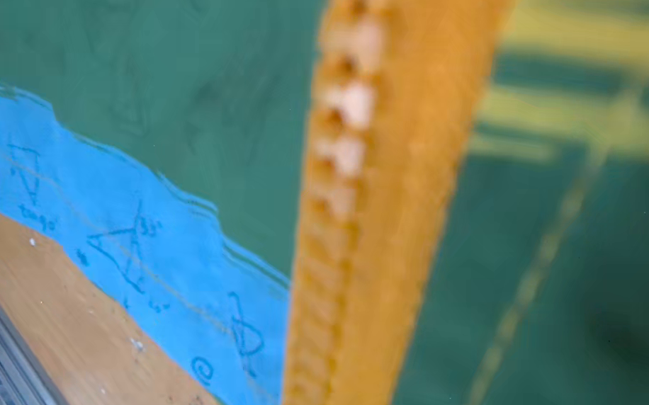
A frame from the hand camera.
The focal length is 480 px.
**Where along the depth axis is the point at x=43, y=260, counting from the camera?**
about 16.0 cm

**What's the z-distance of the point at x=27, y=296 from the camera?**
about 18.6 cm

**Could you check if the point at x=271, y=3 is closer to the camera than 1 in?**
nope

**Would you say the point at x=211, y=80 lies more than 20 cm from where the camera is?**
nope

